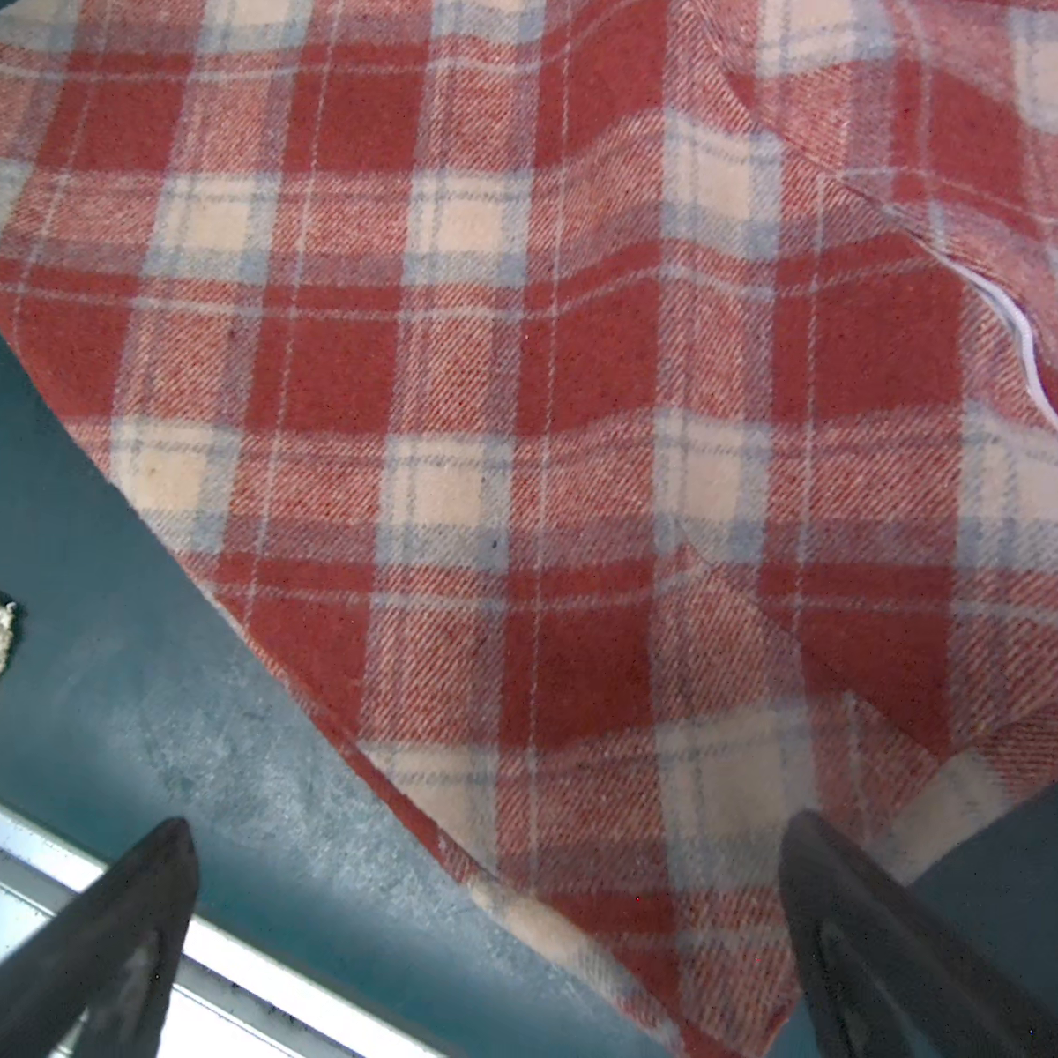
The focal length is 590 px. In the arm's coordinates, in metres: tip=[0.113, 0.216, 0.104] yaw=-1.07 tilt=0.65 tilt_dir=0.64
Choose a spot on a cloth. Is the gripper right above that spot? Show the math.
Cloth: at (495, 314)
Going straight down, the gripper lands at: (504, 741)
Offset right in the picture ~ -0.001 m
Offset up in the picture ~ 0.133 m
Picture right, in the arm's axes = (cos(yaw), sin(yaw)) = (cos(-1.07), sin(-1.07)) = (0.480, -0.877)
Picture up, in the arm's axes = (-sin(yaw), cos(yaw)) = (0.877, 0.480)
Move = offset right * picture right + offset up * picture up = -0.001 * (0.480, -0.877) + 0.133 * (0.877, 0.480) = (0.116, 0.065) m
Goal = tip + move = (0.113, 0.216) + (0.116, 0.065) = (0.229, 0.281) m
Distance to move = sqrt(0.116**2 + 0.065**2) = 0.133 m
Lined up (within 0.02 m)? 0.133 >= 0.02, so no
